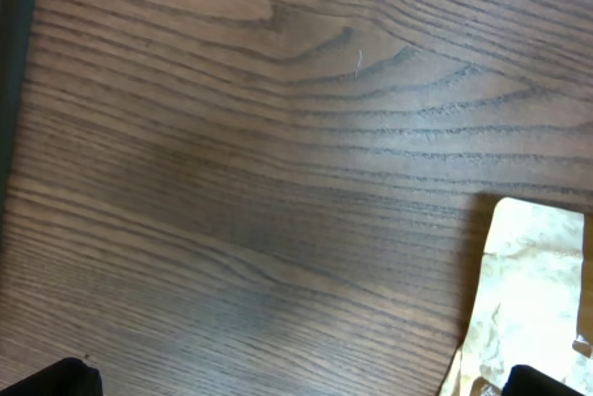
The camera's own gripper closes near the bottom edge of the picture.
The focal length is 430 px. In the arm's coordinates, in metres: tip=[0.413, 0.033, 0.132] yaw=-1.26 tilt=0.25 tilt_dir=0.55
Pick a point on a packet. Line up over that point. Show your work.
Packet: pixel (592, 311)
Going straight down, the gripper lands at: (311, 241)
Gap right in the image ≈ 0.130 m
Gap up in the image ≈ -0.020 m
Image right, in the arm's axes = (cos(yaw), sin(yaw)) = (cos(-1.26), sin(-1.26)) = (0.306, -0.952)
Image up, in the arm's axes = (-sin(yaw), cos(yaw)) = (0.952, 0.306)
Move = gap right × image right + gap up × image up = 0.130 × (0.306, -0.952) + (-0.020) × (0.952, 0.306) = (0.021, -0.130) m
Goal = tip + move = (0.413, 0.033) + (0.021, -0.130) = (0.434, -0.097) m
Distance to move = √(0.021² + (-0.130)²) = 0.132 m
Lined up before moving (within 0.02 m)? 0.132 ≥ 0.02, so no
